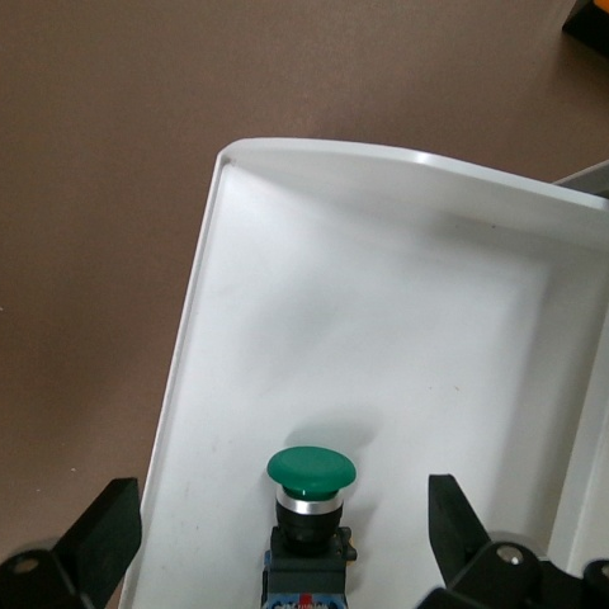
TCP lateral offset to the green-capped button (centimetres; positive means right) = 1
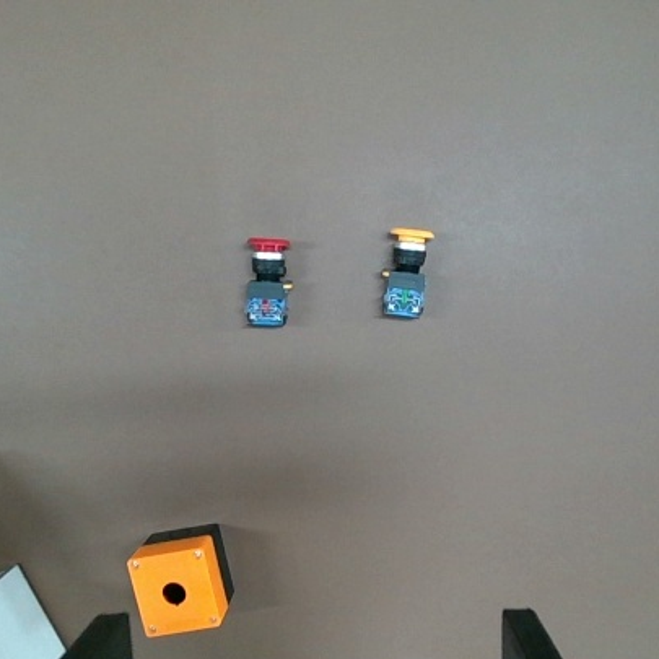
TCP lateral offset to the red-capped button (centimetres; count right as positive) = -7
